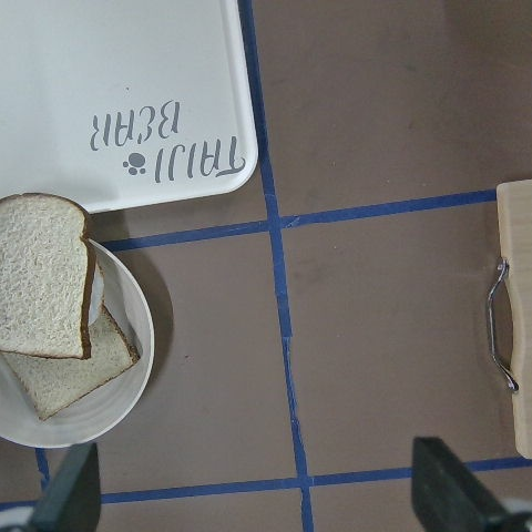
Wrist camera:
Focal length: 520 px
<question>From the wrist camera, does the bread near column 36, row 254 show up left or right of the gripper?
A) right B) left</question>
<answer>B</answer>
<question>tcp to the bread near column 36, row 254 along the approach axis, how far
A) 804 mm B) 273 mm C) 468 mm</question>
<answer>B</answer>
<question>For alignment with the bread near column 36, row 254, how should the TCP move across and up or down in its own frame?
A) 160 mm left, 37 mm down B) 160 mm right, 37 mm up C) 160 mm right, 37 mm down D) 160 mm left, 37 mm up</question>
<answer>D</answer>
